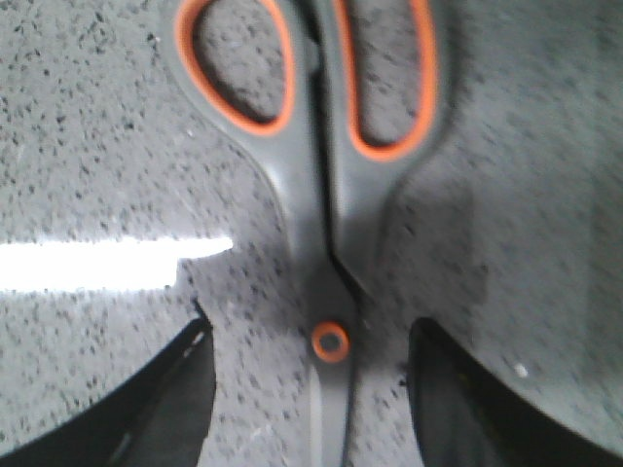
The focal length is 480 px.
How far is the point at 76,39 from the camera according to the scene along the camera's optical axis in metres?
0.14

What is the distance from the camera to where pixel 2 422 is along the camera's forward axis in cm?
15.8

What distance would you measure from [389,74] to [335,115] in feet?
0.07

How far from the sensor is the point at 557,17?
0.14 meters

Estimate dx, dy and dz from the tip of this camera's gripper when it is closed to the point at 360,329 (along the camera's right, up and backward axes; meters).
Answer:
(0.014, -0.002, -0.033)

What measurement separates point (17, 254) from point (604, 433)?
194 mm

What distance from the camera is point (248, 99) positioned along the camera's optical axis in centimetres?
14.2

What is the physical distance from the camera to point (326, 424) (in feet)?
0.51

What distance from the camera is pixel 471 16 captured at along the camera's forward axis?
0.14 m

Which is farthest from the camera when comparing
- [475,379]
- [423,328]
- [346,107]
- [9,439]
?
[9,439]

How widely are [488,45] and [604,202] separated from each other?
58 millimetres

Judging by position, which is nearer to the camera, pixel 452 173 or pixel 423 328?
pixel 423 328

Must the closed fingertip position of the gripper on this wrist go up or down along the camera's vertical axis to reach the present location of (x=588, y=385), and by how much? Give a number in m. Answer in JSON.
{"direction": "down", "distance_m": 0.019}

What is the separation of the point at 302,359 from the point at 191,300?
0.131ft

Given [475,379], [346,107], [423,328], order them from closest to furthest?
[475,379], [423,328], [346,107]

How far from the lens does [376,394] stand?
0.15m

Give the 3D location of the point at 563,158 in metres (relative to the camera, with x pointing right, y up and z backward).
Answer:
(0.073, 0.019, -0.141)

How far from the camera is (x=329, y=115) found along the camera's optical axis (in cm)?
13.4

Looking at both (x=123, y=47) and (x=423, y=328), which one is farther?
(x=123, y=47)

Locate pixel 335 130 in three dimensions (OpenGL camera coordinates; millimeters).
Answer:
(6, 26, -133)

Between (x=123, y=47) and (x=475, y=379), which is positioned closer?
(x=475, y=379)

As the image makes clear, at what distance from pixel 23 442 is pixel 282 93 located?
142mm

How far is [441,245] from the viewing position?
14.6 cm

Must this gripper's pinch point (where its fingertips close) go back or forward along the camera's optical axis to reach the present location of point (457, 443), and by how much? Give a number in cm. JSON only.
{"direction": "back", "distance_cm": 3.4}

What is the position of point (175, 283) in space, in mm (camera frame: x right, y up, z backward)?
(-44, -19, -150)

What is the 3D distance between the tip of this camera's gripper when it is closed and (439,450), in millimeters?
36

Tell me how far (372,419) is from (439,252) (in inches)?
2.29
